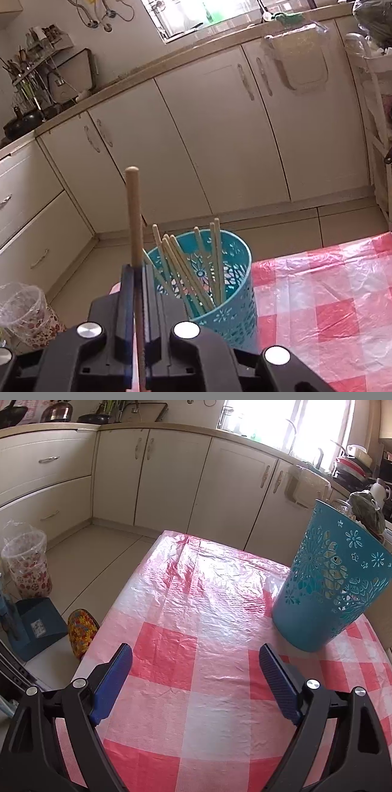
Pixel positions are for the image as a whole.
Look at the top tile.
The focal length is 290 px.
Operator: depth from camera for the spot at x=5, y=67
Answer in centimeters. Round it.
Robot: It's roughly 156 cm from the lens.
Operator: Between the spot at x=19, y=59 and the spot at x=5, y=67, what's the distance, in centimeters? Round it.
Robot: About 12 cm apart.
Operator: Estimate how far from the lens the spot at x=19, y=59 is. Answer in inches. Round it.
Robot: 62 in.
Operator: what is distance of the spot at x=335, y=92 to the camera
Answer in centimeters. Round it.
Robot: Close to 92 cm.
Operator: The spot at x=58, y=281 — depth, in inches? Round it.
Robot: Approximately 52 in.
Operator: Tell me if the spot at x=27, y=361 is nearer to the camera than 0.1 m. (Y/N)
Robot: Y
